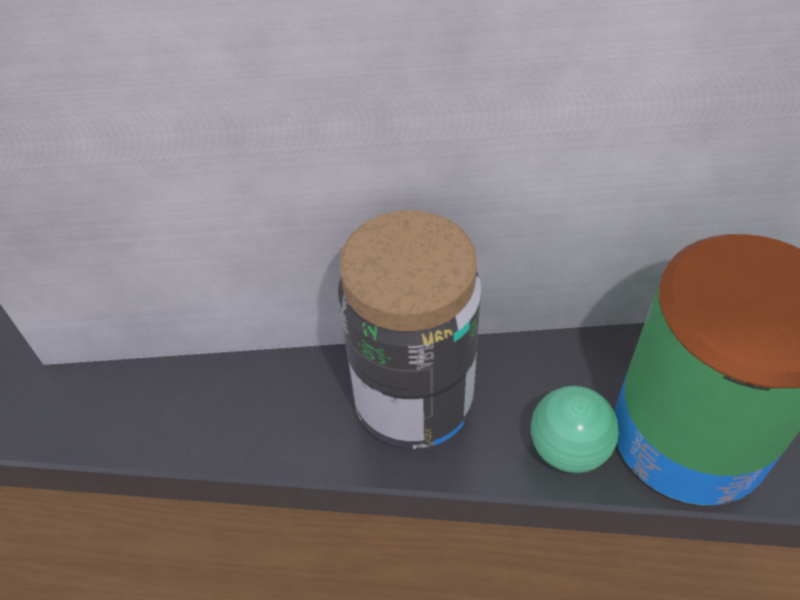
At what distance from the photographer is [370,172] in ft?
1.083

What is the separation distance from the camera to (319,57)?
0.285 m

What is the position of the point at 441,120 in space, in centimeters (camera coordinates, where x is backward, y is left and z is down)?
(-31.1, -1.6, -7.1)

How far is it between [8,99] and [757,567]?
1331 millimetres

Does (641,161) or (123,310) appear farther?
(123,310)

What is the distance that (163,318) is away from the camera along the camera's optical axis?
0.399 m

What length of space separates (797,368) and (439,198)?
15.6 centimetres

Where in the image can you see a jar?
(410, 325)

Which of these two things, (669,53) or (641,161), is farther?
(641,161)

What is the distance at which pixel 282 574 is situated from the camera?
1.302 metres

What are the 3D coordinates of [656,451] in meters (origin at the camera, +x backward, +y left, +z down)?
(-0.344, -0.112, 0.066)

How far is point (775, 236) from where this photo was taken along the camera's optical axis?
0.379 metres

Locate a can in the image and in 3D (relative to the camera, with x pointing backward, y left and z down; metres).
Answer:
(715, 371), at (-0.285, -0.114, 0.026)

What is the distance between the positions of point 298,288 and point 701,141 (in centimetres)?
19.5

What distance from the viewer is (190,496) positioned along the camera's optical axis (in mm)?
399

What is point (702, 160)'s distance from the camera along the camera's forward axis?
337 millimetres

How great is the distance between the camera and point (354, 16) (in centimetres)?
27.3

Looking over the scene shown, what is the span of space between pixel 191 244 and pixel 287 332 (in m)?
0.080

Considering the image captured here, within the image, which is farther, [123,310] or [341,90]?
[123,310]
